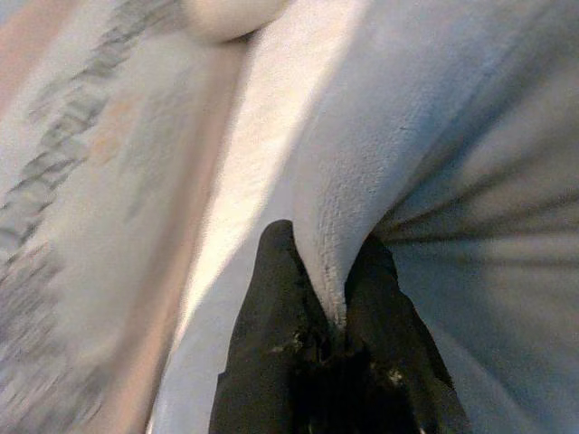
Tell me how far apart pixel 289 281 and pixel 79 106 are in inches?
30.26

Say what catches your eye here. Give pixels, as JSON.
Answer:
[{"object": "pillow", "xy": [433, 135]}, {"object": "blurred printed cushion", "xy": [82, 190]}]

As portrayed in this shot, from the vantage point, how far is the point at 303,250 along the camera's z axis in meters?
0.07

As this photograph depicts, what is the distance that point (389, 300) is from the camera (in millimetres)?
63

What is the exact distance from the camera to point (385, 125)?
0.230 ft

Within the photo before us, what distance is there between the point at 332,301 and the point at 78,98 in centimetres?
78.7

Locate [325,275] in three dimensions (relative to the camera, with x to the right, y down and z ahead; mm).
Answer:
(7, 11, 65)

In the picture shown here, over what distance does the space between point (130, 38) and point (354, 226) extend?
0.92 m

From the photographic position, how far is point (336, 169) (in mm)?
68

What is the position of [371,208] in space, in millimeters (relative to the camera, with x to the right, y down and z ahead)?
(15, -1, 68)

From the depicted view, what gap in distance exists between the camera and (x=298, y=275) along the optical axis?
0.215 ft

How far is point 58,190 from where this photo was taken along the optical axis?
61.0 cm

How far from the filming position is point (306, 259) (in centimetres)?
6.7

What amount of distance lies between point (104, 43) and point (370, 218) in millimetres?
890

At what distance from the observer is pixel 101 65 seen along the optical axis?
746 millimetres
